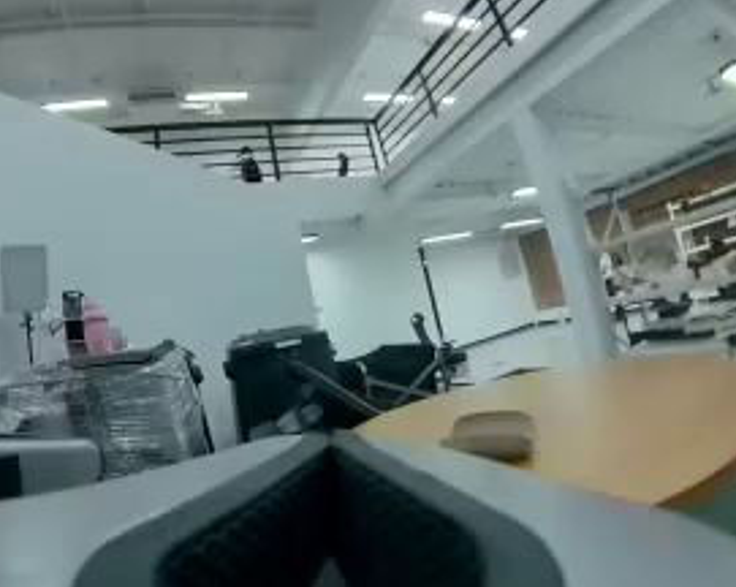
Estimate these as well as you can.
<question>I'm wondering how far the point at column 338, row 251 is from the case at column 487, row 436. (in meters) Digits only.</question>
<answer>5.400</answer>
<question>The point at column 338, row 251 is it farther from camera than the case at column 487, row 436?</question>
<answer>Yep.</answer>
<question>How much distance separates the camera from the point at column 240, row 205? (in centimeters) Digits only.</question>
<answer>291.7</answer>
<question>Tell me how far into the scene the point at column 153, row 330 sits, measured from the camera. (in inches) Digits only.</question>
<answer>92.4</answer>
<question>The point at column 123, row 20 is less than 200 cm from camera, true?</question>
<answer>Nope.</answer>
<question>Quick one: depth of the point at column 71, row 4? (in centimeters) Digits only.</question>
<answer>403.3</answer>
